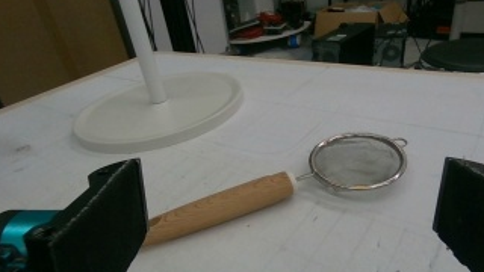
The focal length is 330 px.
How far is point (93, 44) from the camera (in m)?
1.928
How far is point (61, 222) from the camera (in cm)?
6.3
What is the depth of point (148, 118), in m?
0.372
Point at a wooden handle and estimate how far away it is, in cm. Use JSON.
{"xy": [256, 194], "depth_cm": 22.1}
